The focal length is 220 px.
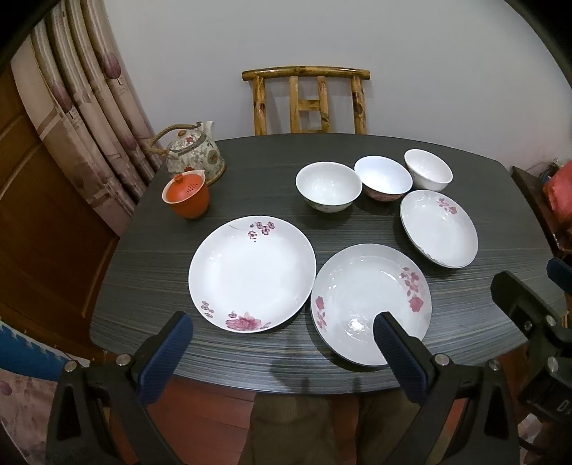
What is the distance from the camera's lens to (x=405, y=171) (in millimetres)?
361

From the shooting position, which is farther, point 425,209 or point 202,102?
point 202,102

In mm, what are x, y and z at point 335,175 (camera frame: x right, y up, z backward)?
(97, 131, -381)

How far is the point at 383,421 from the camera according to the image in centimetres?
21.3

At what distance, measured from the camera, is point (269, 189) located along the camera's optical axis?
0.432 metres

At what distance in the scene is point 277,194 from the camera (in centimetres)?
42.0

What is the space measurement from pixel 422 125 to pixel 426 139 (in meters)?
0.066

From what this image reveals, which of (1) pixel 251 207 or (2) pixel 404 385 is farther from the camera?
(1) pixel 251 207

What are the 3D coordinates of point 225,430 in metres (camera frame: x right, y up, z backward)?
(-0.223, -0.715, -0.610)

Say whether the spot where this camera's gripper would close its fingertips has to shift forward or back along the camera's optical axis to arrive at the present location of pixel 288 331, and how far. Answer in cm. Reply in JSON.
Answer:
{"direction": "forward", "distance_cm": 14.8}

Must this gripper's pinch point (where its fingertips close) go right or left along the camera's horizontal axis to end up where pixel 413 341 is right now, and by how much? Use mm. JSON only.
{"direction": "right", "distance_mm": 56}

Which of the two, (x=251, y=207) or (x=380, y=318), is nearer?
(x=380, y=318)

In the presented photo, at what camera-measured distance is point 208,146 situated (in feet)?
1.369

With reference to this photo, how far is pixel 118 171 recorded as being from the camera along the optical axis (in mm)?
653

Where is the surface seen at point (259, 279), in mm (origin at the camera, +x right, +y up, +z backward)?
(-35, -50, -322)

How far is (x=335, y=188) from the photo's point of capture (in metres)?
0.384

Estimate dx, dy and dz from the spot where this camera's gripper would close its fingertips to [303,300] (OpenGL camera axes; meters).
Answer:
(0.027, -0.034, -0.141)

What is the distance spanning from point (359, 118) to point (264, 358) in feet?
2.237

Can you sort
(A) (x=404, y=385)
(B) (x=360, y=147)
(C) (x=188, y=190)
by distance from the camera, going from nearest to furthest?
(A) (x=404, y=385) → (C) (x=188, y=190) → (B) (x=360, y=147)

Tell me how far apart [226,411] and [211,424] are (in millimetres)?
96

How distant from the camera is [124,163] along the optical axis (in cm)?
66.5

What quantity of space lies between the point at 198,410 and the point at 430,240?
965mm

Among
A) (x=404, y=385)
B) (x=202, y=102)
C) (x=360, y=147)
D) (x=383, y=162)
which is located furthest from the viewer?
(x=202, y=102)

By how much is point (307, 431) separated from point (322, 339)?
0.157 metres

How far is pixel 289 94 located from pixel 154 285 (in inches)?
28.18

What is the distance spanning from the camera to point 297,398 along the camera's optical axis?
0.890 ft

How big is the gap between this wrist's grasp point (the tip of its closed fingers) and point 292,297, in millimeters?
167
